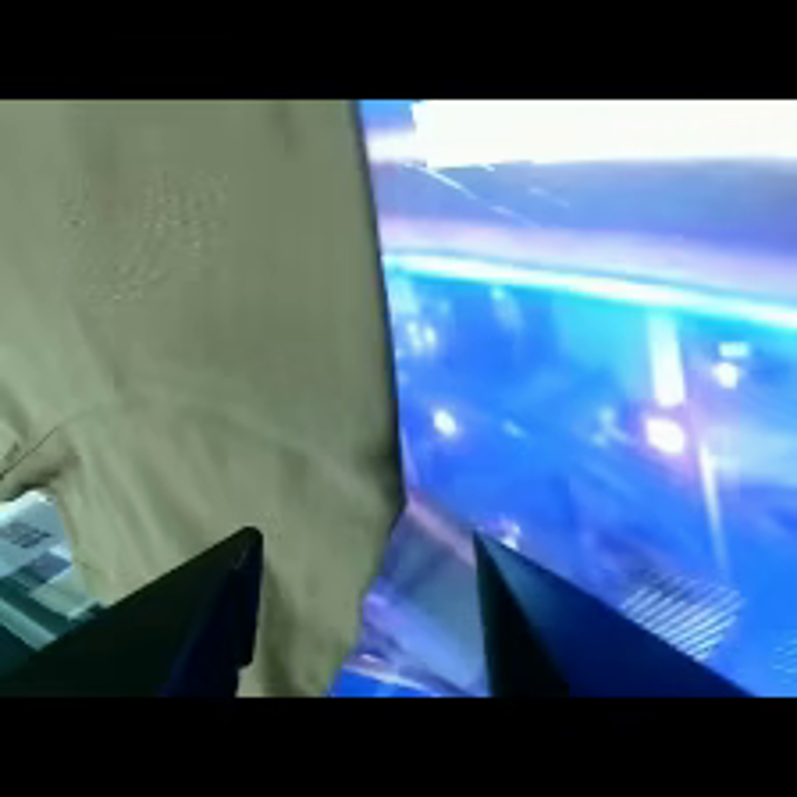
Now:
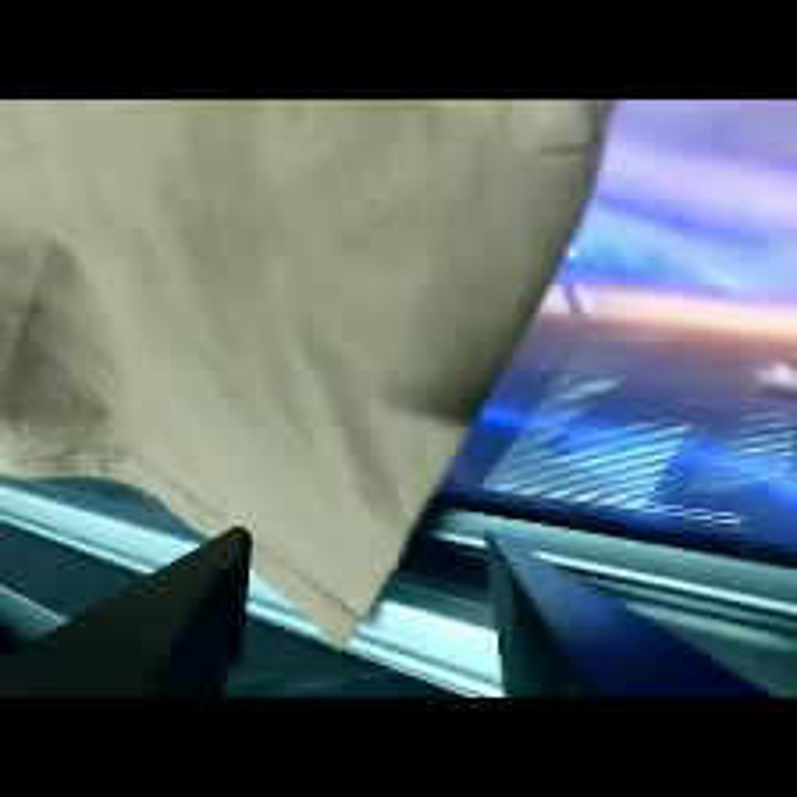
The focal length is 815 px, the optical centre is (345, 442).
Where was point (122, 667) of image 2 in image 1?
on the gripper
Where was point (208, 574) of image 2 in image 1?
on the gripper
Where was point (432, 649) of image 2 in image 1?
out of view
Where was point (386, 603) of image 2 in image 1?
out of view
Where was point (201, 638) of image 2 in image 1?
on the gripper
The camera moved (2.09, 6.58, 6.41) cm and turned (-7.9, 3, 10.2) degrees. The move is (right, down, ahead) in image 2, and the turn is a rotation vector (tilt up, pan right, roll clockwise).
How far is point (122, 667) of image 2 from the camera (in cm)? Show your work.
In image 1: it moves with the camera, so can't triangulate
Depth ≈ 10.5 cm
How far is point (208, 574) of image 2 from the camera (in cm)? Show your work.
In image 1: it moves with the camera, so can't triangulate
Depth ≈ 13.8 cm
